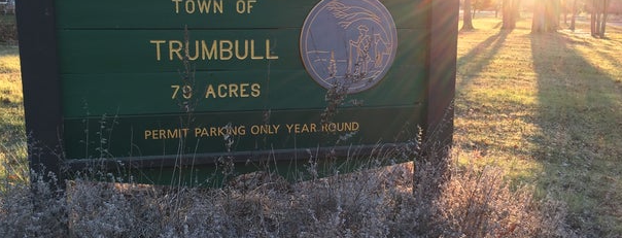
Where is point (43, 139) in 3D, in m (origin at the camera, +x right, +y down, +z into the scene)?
(-1.56, 0.12, 3.32)

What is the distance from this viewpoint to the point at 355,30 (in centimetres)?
375

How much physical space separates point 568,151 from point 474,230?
351 centimetres

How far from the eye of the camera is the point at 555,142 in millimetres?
6628

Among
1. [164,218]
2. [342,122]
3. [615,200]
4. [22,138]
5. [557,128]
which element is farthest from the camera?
[557,128]

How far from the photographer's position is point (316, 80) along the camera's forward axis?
3760mm

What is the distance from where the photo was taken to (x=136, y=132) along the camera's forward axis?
3.49 meters

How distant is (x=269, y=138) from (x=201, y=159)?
0.46 meters

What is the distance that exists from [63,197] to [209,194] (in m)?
1.02

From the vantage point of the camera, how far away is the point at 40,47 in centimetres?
322

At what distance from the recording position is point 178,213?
333 centimetres

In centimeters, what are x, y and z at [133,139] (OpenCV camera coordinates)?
(-109, 13, 349)

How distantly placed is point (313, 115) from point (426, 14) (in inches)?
41.2

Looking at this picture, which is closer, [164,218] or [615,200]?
[164,218]

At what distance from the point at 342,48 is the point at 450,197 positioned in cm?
118

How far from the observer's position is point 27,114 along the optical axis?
3.25 metres

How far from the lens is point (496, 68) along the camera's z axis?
15.0m

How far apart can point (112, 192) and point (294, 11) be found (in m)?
1.57

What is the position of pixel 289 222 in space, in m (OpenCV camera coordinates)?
(-0.12, 0.57, 3.18)

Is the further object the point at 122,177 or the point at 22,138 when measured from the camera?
the point at 22,138

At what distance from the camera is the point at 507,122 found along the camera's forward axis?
781 centimetres

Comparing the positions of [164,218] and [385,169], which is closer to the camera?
[164,218]

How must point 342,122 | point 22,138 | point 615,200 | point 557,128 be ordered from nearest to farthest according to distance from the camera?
point 342,122 → point 615,200 → point 22,138 → point 557,128
